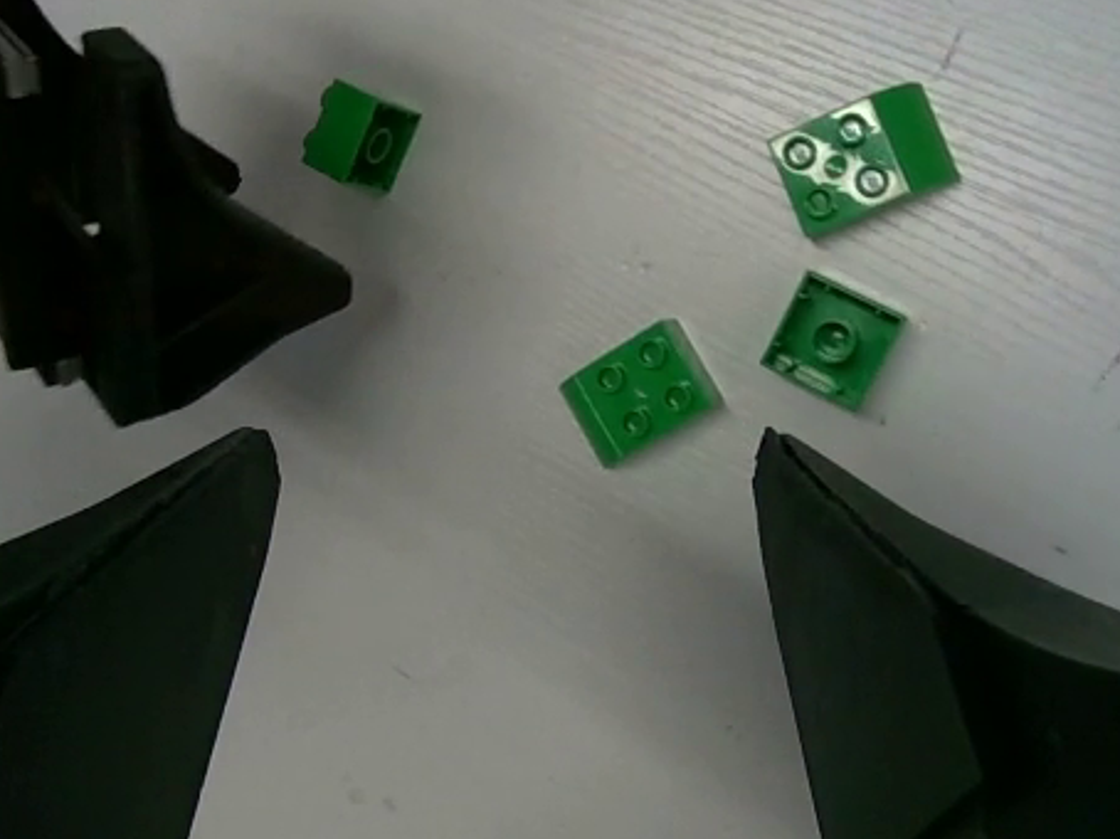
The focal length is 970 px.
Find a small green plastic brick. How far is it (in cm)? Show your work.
Position in the image: (650, 386)
Opposite edges: (580, 426), (698, 359)
Size in the image = sqrt((698 - 580)**2 + (426 - 359)**2) = 136 px
Real size ~ 4.6 cm
Distance = focal length * real size / size in the image = 970 * 4.6 / 136 = 32.8 cm
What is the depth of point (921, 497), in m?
0.298
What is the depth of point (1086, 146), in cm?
27.8
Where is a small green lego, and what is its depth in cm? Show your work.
Position in the image: (832, 344)
Opposite edges: (785, 316), (881, 366)
Size in the image = sqrt((881 - 785)**2 + (366 - 316)**2) = 108 px
Real size ~ 3.2 cm
Distance = focal length * real size / size in the image = 970 * 3.2 / 108 = 28.7 cm
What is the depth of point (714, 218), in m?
0.317
